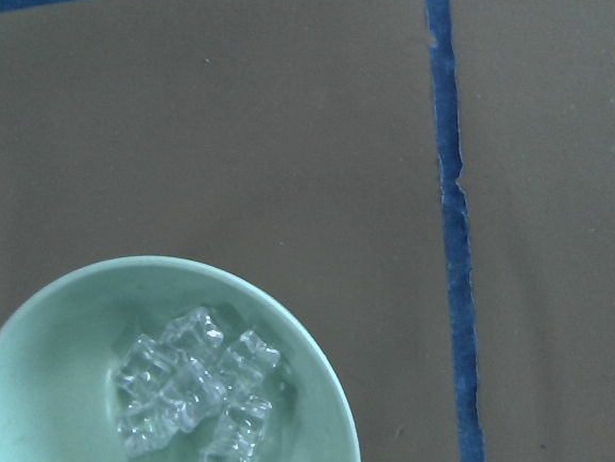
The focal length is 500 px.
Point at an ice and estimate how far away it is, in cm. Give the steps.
Pixel: (249, 360)
Edge pixels: (227, 348), (263, 379)
Apparent size = √((263 - 227)² + (379 - 348)²) = 48 px
True size ≈ 2.0 cm
Distance from the camera = focal length · true size / apparent size = 500 · 2.0 / 48 = 20.8 cm
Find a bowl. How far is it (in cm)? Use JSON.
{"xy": [44, 400], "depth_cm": 19.4}
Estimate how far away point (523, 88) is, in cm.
19.6
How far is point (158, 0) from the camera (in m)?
0.217
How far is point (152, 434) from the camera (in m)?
0.210
